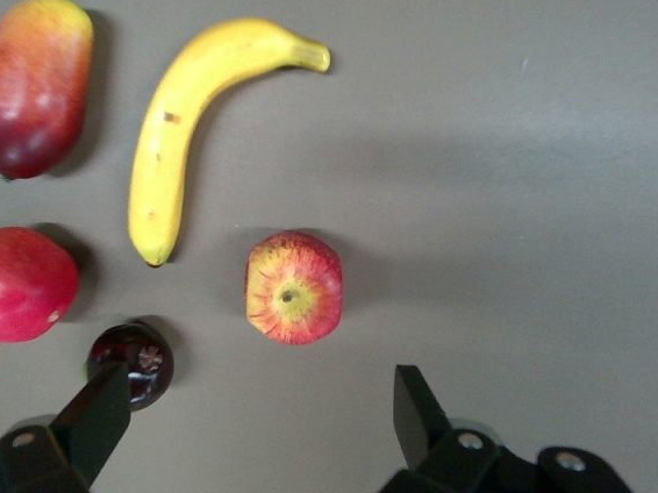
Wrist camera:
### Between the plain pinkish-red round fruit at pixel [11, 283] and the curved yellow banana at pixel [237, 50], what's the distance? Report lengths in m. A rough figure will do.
about 0.21 m

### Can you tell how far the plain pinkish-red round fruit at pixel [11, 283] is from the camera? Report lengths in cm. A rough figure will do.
about 28 cm

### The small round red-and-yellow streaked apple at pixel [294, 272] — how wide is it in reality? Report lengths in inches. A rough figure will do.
about 2 in

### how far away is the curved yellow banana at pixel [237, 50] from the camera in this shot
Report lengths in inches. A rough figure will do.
about 11 in

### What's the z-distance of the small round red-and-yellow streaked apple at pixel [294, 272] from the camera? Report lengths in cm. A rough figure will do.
about 28 cm

